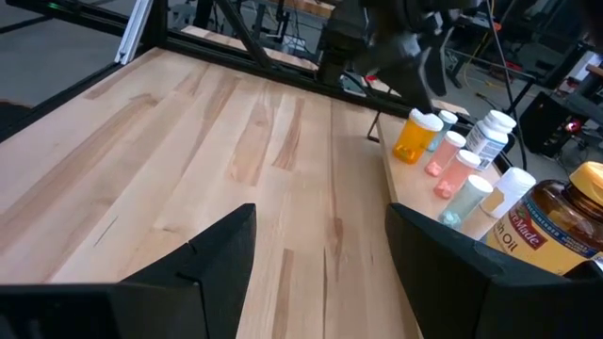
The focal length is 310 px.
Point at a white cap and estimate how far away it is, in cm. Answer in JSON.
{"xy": [430, 122], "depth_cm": 40.8}
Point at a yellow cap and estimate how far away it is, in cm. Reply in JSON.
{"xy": [587, 177], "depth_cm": 22.0}
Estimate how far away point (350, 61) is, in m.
0.627
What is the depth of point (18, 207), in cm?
27.5
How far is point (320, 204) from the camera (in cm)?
38.6
